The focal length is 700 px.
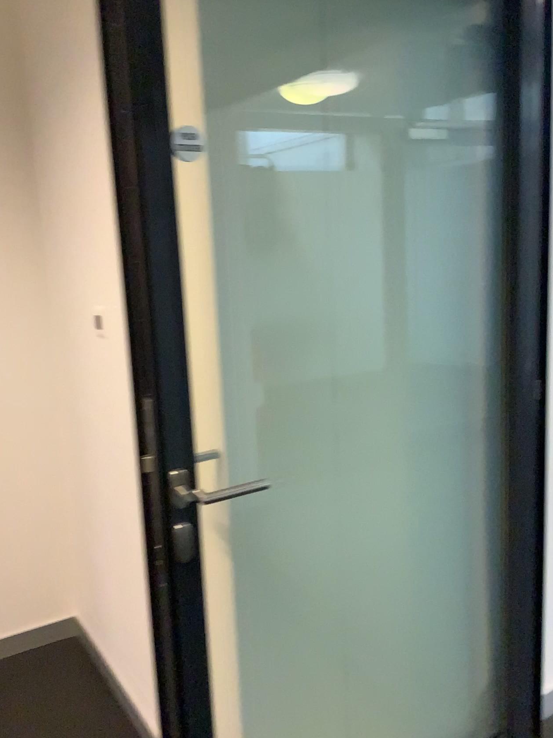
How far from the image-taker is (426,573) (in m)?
1.81

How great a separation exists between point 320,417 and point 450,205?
0.60 metres

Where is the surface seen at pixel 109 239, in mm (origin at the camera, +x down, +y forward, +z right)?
(-225, 1211, -290)

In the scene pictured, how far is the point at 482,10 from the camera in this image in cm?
160

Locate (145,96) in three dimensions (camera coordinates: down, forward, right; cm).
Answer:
(-47, 119, -23)

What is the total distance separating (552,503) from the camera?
2.03 metres

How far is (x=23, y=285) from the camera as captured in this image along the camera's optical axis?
2.53m

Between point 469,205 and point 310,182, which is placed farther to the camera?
point 469,205

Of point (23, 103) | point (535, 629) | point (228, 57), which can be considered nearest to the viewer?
point (228, 57)

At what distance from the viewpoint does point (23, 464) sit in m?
2.63

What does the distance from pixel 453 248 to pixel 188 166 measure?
2.29 feet

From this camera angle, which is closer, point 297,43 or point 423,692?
point 297,43

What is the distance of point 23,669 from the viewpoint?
256cm

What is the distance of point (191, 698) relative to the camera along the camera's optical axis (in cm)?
140

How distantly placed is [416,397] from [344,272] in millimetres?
378

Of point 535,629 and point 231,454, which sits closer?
point 231,454

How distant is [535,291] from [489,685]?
3.49 ft

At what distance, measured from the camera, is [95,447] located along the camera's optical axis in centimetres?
209

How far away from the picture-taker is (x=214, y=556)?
1.48m

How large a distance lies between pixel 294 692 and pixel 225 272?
0.97 m

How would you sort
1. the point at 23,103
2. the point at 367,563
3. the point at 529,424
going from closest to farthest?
the point at 367,563 < the point at 529,424 < the point at 23,103

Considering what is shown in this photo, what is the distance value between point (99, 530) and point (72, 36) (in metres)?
1.42

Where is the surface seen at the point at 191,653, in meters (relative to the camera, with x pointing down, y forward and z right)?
(0.55, 1.38, -0.16)
